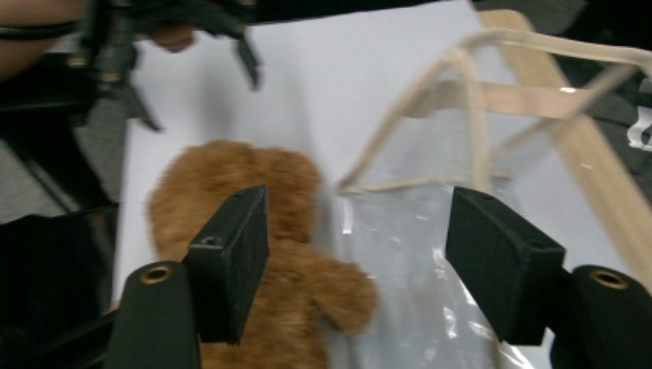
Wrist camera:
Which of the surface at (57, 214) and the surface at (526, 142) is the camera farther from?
The surface at (57, 214).
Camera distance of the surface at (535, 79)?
0.464m.
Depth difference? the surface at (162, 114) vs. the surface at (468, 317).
0.099m.
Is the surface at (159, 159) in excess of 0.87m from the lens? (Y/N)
N.
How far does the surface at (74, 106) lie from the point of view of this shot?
0.383m.
